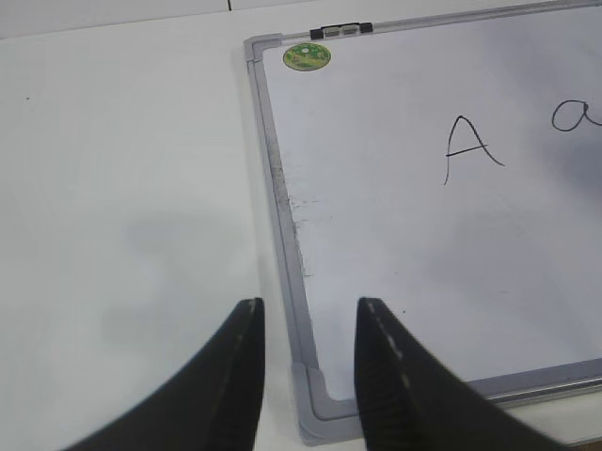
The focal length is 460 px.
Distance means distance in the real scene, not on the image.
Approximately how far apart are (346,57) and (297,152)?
16.2 centimetres

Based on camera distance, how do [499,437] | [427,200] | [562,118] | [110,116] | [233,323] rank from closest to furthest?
[499,437], [233,323], [427,200], [562,118], [110,116]

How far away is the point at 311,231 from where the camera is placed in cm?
37.5

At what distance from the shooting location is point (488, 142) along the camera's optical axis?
0.431 meters

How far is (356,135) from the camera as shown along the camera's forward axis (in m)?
0.445

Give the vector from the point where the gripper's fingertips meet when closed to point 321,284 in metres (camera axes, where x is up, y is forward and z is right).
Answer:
(-0.020, 0.223, 0.012)

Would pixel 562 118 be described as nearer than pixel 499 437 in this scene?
No

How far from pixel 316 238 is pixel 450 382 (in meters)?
0.291

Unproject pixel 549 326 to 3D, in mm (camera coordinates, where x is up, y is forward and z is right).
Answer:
(-79, 314, 167)

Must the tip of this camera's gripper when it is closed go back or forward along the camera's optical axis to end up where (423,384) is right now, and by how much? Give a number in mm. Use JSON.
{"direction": "back", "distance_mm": 42}

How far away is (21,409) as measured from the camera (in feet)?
0.992

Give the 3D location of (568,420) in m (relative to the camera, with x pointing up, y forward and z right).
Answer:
(-0.128, 0.282, 0.162)

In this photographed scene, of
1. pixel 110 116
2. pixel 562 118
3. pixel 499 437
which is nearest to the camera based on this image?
pixel 499 437

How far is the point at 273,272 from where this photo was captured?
359 millimetres

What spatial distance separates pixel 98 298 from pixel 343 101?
0.295 metres

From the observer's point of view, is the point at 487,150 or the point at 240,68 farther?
the point at 240,68

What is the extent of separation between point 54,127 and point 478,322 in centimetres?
44.3

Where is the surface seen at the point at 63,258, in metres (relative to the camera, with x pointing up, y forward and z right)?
(-0.040, 0.378, -0.193)

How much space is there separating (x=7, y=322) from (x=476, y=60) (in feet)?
1.658

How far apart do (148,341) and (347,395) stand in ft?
0.471

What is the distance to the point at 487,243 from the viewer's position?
0.359 m

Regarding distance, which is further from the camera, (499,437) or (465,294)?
(465,294)

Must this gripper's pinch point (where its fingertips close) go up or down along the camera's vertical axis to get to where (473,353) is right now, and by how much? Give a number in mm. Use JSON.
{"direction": "down", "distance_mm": 59}

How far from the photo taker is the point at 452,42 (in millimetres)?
536

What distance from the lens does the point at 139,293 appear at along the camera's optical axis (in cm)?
35.3

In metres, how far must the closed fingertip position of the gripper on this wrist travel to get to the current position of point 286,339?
0.209

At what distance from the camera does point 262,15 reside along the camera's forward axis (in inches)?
23.77
